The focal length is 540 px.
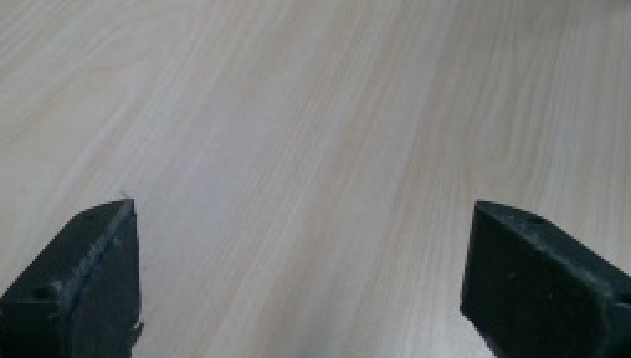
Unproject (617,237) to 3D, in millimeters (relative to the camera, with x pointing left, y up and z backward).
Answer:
(-119, -24, -227)

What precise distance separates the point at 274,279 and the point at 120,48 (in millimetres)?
139

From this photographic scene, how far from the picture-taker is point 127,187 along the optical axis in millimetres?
206

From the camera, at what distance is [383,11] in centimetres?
29.4

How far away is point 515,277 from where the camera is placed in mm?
92

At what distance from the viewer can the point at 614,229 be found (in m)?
0.229

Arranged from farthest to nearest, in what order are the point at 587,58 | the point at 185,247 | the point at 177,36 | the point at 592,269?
the point at 587,58
the point at 177,36
the point at 185,247
the point at 592,269

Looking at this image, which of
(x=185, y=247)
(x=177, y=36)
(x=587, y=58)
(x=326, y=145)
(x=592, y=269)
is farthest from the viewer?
(x=587, y=58)

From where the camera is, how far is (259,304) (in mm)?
186

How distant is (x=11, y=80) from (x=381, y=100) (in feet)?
0.551

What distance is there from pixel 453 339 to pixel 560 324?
0.373ft

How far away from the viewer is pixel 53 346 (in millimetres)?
67

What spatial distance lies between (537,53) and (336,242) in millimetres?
159

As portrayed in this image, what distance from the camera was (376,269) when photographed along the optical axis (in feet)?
0.662

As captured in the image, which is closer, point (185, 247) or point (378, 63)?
point (185, 247)

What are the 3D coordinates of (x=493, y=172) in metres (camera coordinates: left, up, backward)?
(-0.074, 0.002, -0.237)

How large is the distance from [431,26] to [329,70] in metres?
0.067

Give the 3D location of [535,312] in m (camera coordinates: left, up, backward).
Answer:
(-0.034, -0.021, -0.087)

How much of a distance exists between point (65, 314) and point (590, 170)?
0.770 feet

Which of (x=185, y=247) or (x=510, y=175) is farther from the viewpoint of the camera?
(x=510, y=175)

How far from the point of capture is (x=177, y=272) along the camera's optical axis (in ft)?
0.619

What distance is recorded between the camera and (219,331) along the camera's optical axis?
178 millimetres

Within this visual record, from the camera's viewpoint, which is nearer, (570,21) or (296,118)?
(296,118)
